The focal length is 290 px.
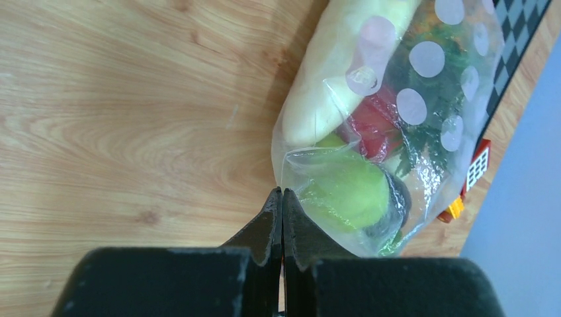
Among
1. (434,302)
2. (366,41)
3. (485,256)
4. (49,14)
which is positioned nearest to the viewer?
(434,302)

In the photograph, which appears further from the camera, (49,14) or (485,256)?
(485,256)

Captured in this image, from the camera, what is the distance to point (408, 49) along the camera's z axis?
20.9 centimetres

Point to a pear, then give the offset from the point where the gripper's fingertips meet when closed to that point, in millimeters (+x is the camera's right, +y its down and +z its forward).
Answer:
(345, 191), offset (42, 4, 48)

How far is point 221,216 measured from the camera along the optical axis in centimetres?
26.3

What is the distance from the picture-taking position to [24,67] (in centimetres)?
15.6

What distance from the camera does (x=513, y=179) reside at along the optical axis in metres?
0.709

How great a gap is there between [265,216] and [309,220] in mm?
16

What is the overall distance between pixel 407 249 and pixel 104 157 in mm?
504

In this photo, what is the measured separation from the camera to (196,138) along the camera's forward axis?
0.741ft

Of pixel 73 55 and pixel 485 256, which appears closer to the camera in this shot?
pixel 73 55

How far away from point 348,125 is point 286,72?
3.49 inches

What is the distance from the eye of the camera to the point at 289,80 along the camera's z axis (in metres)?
0.261

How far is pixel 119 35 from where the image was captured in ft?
0.580

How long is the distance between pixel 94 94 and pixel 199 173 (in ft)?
0.303

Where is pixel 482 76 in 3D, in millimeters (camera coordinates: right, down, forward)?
(168, -72, 242)

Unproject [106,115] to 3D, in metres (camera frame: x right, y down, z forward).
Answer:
(-0.118, -0.030, 0.186)

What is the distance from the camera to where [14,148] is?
0.164 m
